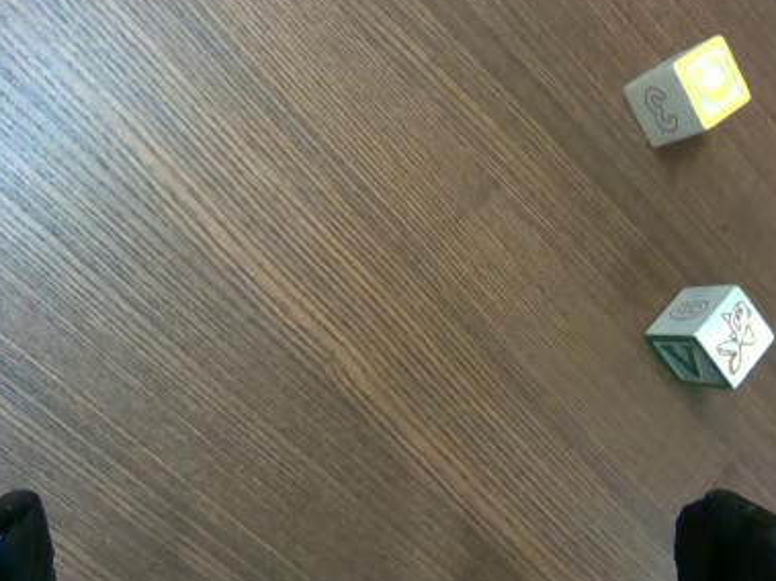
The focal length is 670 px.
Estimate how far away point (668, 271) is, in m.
0.290
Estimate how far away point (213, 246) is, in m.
0.229
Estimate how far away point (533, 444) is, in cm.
26.4
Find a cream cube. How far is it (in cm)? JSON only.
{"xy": [709, 334], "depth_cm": 25.7}
